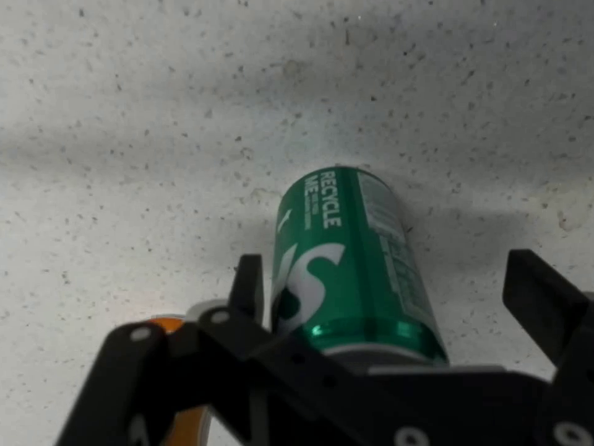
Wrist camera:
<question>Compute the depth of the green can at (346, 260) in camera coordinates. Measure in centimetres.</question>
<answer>Around 14.7 cm</answer>
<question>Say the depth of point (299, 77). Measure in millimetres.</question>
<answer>Around 176 mm</answer>
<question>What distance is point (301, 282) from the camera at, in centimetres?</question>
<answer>Around 14.6 cm</answer>
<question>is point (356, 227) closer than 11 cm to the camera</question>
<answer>No</answer>
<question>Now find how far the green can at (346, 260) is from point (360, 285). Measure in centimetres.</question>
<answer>Around 1.2 cm</answer>
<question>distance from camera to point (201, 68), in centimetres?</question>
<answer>Around 17.5 cm</answer>
